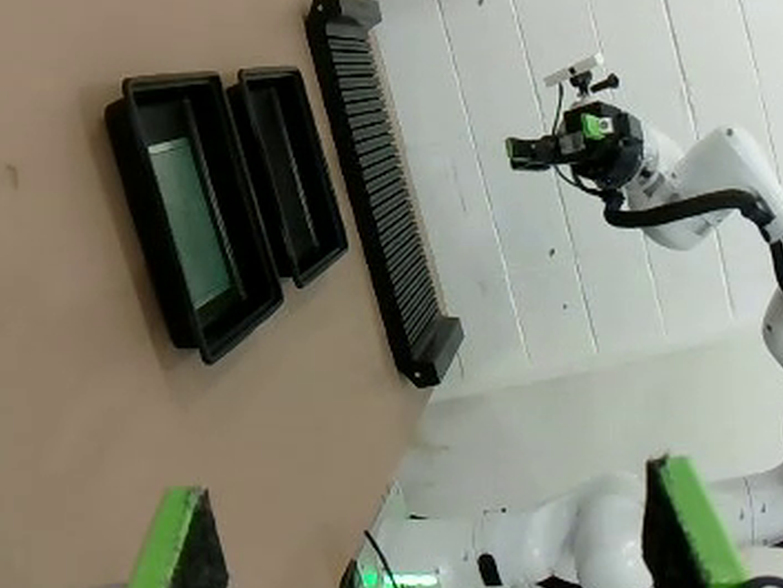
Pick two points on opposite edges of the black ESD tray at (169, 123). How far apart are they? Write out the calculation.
Real size: about 19.0 cm
Edges: (155, 75), (233, 344)
Apparent size = sqrt((233 - 155)^2 + (344 - 75)^2) = 280 px
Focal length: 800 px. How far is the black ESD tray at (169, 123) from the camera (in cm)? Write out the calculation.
Distance from the camera = focal length * real size / apparent size = 800 * 19.0 / 280 = 54.3 cm
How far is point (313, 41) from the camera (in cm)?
86.8
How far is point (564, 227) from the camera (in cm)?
207.1
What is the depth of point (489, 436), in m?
2.151
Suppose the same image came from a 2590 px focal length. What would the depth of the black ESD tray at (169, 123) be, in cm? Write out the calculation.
Distance from the camera = focal length * real size / apparent size = 2590 * 19.0 / 280 = 175.8 cm
